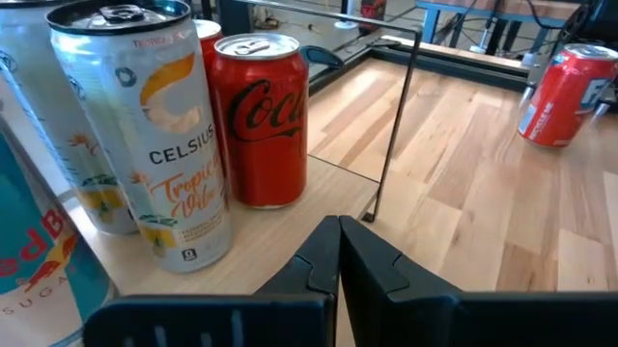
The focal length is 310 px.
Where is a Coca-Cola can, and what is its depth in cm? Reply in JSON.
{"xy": [261, 70], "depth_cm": 18.5}
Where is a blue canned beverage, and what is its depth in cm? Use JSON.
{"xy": [56, 284], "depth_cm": 14.2}
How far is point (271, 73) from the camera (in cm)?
18.7
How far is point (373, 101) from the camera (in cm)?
52.1
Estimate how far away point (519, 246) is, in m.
0.293
